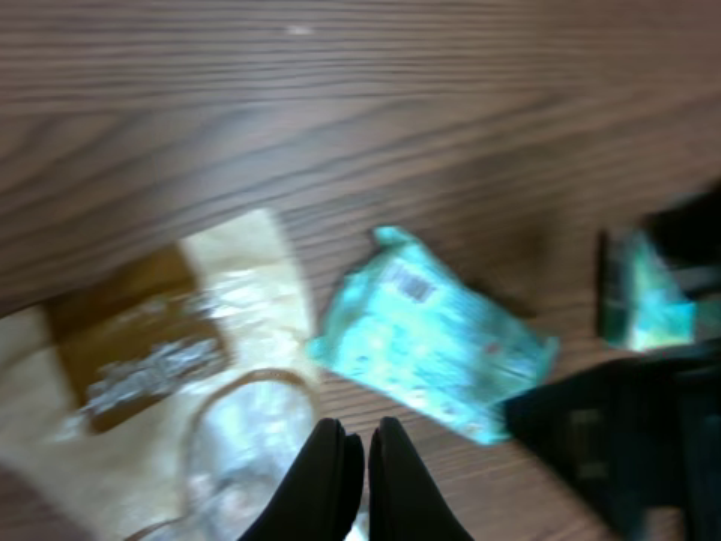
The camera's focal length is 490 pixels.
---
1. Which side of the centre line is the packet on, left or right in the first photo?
left
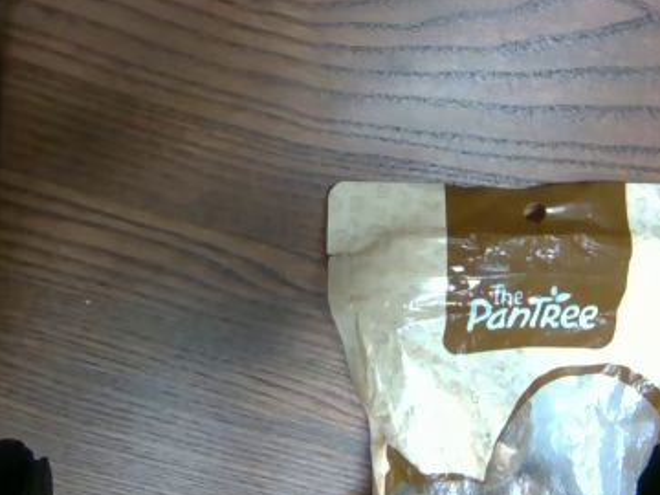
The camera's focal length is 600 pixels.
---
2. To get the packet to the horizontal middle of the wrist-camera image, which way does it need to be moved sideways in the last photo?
left
